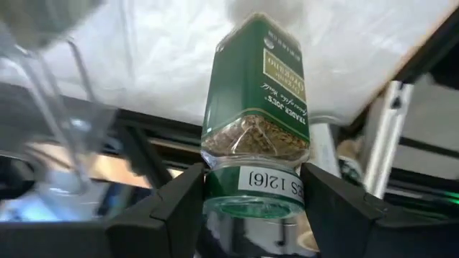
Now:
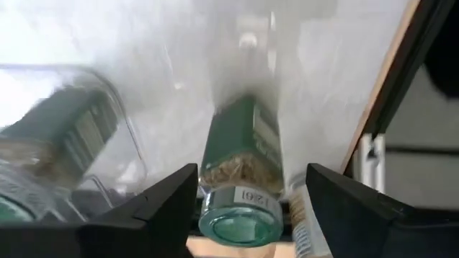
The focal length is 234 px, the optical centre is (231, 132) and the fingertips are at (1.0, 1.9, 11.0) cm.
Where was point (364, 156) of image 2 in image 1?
[387, 102]
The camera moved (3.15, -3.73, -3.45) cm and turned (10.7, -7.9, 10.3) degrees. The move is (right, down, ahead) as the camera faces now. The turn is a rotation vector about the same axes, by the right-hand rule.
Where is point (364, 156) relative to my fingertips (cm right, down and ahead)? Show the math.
In image 1: (387, 102)
Lens distortion: small
Corrected for the turn = (387, 102) rotated by (-10.7, 7.9, -10.3) degrees = (430, 112)
Disparity in x = 430 - 364 = 66 px
Pixels from centre = 430 - 231 = 199 px
Depth = (focal length * move right - pixels from centre * move ahead) / disparity = (234 * 3.15 - 199 * (-3.45)) / 66 = (737.1 - (-686.55)) / 66 = 1423.65 / 66 = 21.6 cm
Right of the camera = (x - centre x) * depth / focal length = (364 - 231) * 21.6 / 234 = 12.3 cm
Down from the camera = (y - centre y) * depth / focal length = (156 - 132) * 21.6 / 234 = 2.2 cm
From the fingertips = (right, down, depth) - fingertips = (12.3, 2.2, 21.6) - (1.0, 1.9, 11.0) = (11.3, 0.3, 10.6) cm
Between the fingers? no
